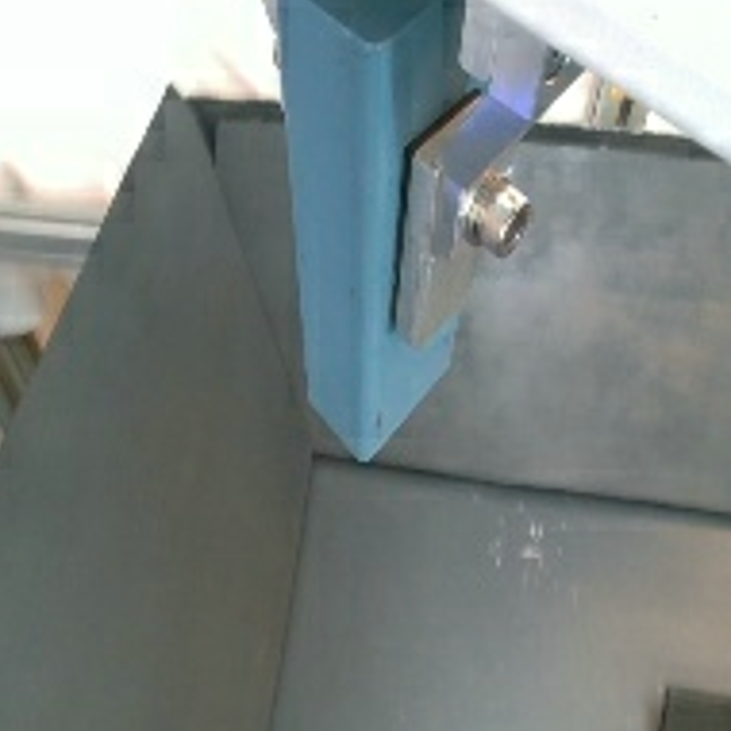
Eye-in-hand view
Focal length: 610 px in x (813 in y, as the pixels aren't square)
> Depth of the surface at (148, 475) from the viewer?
The distance between the lens and the surface at (148, 475) is 36.2 cm.
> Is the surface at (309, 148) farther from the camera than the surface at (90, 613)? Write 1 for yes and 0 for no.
0
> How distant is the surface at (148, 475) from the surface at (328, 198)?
The segment joining the surface at (328, 198) and the surface at (148, 475) has a length of 27.6 cm.
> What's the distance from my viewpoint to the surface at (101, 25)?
The camera sees the surface at (101, 25) at a depth of 53.9 cm.
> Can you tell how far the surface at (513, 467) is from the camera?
The surface at (513, 467) lies at roughly 48.0 cm from the camera.
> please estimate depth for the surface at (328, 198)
The distance between the camera and the surface at (328, 198) comes out to 12.9 cm.
